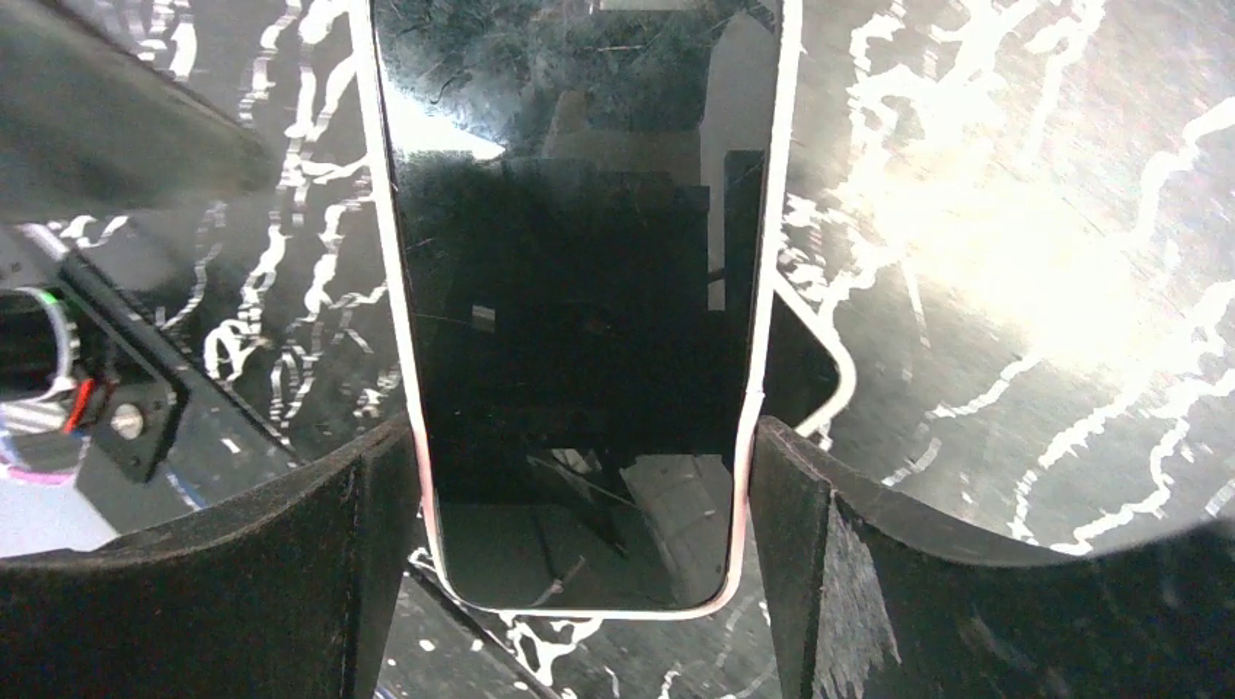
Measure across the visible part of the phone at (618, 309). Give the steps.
Physical span ≈ 7.4 cm
Opposite edges: (392, 309), (769, 309)
Span in pixels = 769 − 392 = 377 px
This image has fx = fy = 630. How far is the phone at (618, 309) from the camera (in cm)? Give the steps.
Depth = focal length × physical span / span in pixels = 630 × 7.4 / 377 = 12.4 cm
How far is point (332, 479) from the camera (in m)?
0.10
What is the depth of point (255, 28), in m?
0.29
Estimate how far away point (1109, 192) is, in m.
0.18
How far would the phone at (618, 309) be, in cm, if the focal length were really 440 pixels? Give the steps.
Depth = focal length × physical span / span in pixels = 440 × 7.4 / 377 = 8.6 cm
